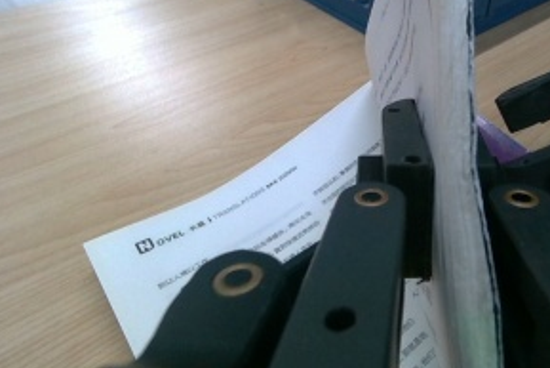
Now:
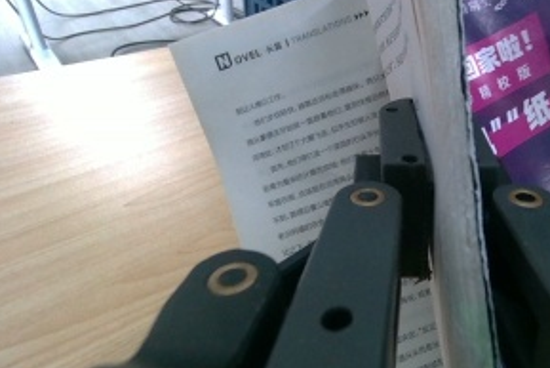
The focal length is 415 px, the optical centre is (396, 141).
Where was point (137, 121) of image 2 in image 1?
[130, 47]
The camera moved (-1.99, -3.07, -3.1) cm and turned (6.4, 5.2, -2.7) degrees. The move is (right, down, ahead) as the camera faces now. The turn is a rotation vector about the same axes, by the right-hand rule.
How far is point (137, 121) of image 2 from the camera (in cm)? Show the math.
In image 1: (130, 47)
Lens distortion: small
Without the rotation = (130, 47) rotated by (-6.4, -5.2, 2.7) degrees = (84, 77)
Disparity in x = 84 - 137 = -53 px
Pixels from centre = 84 - 396 = -312 px
Depth = (focal length · move right - pixels from centre · move ahead) / disparity = (415 · (-1.99) - (-312) · (-3.1)) / (-53) = (-825.85 - 967.2) / (-53) = -1793.05 / (-53) = 33.8 cm
